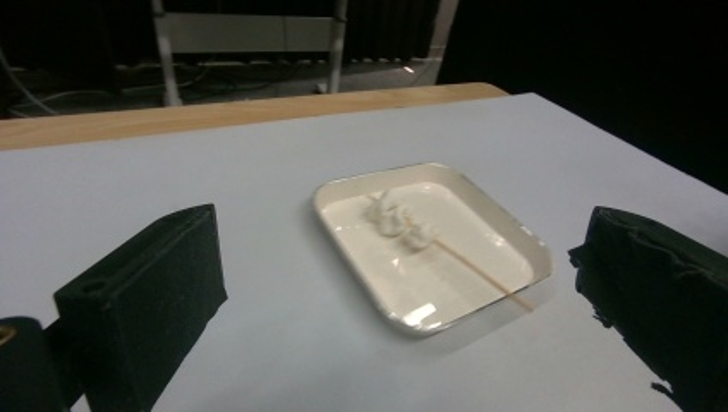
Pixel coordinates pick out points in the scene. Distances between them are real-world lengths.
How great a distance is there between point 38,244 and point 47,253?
0.037 ft

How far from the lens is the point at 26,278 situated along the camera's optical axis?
221mm

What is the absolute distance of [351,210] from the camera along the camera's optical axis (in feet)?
1.028

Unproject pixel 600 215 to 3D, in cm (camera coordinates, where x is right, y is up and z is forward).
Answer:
(5.1, -0.2, 8.0)

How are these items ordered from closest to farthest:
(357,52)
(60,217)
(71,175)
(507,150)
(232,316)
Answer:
(232,316) → (60,217) → (71,175) → (507,150) → (357,52)

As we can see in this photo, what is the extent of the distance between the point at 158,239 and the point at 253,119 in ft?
1.320

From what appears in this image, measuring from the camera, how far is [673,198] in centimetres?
41.7

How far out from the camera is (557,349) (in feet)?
0.786

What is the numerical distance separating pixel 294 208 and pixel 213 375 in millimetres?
143

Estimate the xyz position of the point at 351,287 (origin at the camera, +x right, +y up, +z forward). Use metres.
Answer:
(-0.009, -0.055, 0.253)

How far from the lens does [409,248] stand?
28.9 centimetres

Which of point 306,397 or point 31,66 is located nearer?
point 306,397

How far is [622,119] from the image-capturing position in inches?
33.12

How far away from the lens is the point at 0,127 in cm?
36.2

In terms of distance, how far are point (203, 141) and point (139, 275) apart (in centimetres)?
33.1

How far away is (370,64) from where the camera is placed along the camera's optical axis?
8.140ft

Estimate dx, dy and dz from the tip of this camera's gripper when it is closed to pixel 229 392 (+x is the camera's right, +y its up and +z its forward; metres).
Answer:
(-0.078, -0.088, 0.076)

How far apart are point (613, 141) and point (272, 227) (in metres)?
0.489

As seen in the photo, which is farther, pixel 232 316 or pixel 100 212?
pixel 100 212

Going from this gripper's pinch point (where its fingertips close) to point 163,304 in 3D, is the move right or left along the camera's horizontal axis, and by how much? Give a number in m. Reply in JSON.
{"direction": "left", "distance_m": 0.046}

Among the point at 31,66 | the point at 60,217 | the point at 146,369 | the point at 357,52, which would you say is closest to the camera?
the point at 146,369

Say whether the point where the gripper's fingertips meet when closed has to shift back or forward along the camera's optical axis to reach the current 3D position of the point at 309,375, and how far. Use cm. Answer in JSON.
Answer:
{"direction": "forward", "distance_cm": 8.9}

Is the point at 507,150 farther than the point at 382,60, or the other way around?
the point at 382,60

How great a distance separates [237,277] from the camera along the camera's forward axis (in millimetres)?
245

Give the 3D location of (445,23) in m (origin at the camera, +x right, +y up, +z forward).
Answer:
(0.556, 1.252, 2.533)

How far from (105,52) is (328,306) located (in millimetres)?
1544

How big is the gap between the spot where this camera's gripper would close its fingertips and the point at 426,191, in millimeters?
242
